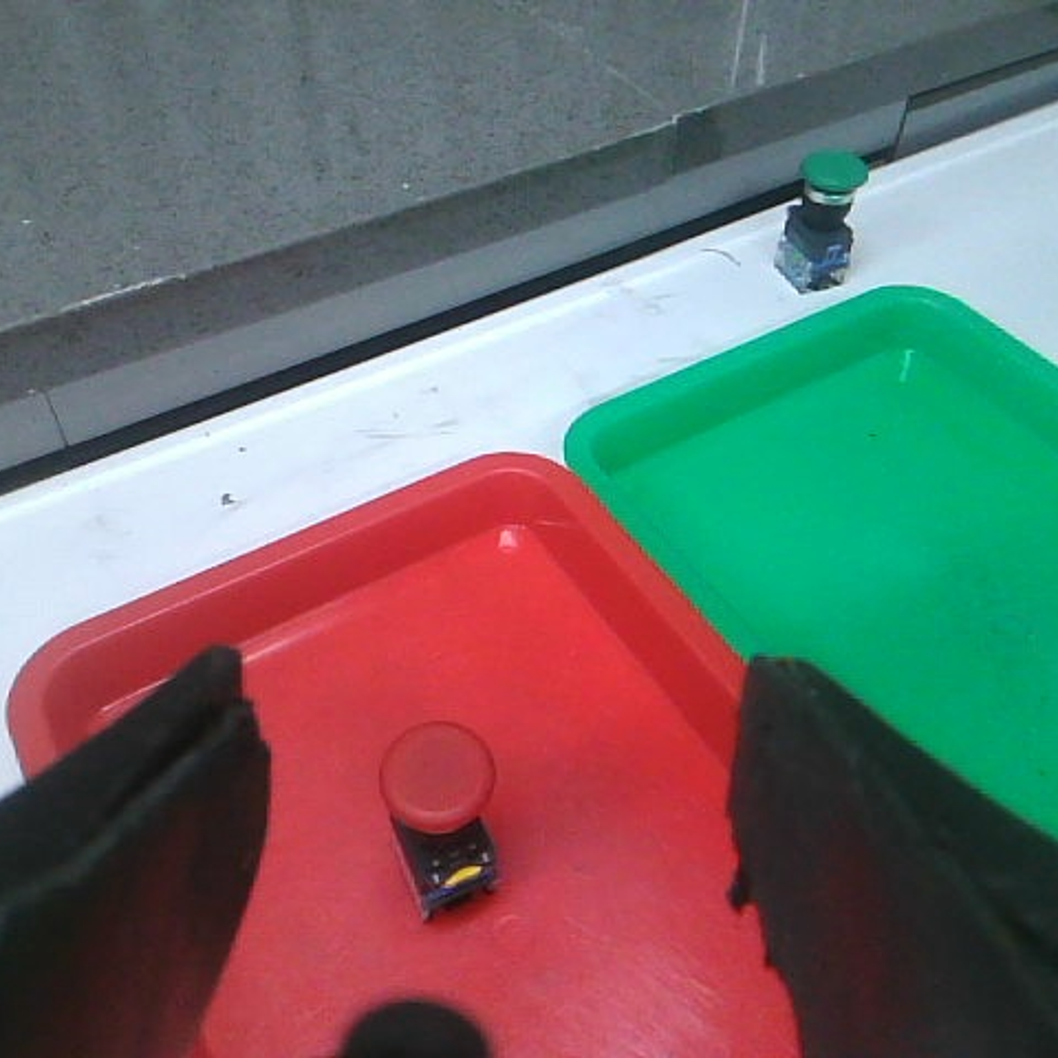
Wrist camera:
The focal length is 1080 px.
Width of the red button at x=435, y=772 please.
3.7 cm
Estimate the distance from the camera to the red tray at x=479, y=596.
50.0 cm.
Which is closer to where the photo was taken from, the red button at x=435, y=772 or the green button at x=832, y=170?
Going with the red button.
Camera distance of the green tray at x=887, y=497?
About 54.6 cm.
